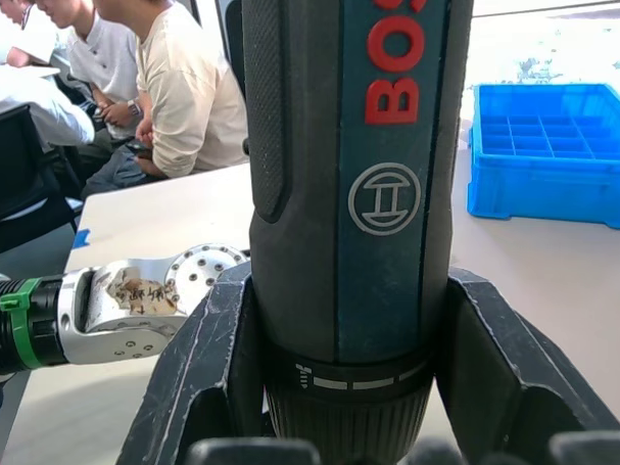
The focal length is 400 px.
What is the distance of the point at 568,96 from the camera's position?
1.869 ft

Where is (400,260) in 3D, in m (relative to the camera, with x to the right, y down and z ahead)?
(0.015, 0.004, 0.064)

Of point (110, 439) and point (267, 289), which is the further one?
point (110, 439)

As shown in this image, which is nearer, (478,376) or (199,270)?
(478,376)

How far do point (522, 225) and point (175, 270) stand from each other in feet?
1.209

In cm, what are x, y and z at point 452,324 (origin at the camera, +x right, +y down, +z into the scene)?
(2.7, 1.7, 7.4)

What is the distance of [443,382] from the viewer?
7.9 centimetres

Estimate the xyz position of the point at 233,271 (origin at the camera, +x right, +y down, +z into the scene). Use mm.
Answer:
(-15, 8, 80)

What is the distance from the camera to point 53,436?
291 mm

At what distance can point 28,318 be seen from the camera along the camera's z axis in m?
0.242

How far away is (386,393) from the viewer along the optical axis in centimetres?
7.4

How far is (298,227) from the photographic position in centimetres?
6.3

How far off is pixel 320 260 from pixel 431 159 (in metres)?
0.023

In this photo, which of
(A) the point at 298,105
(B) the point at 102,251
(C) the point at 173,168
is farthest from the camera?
(C) the point at 173,168

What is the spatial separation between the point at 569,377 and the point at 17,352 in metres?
0.287

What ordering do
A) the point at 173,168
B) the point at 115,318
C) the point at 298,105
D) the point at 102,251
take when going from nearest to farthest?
the point at 298,105, the point at 115,318, the point at 102,251, the point at 173,168

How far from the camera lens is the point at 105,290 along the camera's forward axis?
0.259 meters

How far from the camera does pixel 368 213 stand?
0.197 feet

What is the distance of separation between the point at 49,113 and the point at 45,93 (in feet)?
0.187

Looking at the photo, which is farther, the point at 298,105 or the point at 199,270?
the point at 199,270

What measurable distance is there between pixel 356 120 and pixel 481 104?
63.8cm

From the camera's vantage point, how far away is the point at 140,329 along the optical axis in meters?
0.258

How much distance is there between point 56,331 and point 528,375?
10.54 inches
